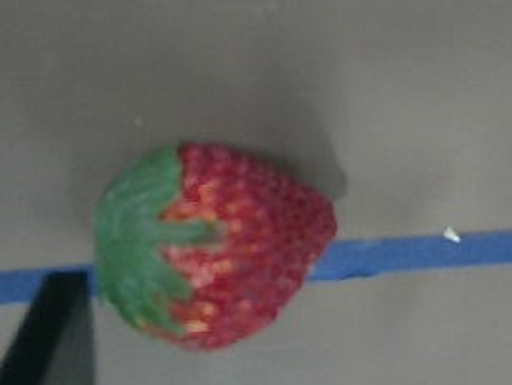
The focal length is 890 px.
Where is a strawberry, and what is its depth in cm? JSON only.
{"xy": [212, 237], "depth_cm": 12.6}
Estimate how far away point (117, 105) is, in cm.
13.7
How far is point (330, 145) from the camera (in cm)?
14.6
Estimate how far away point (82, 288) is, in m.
0.14
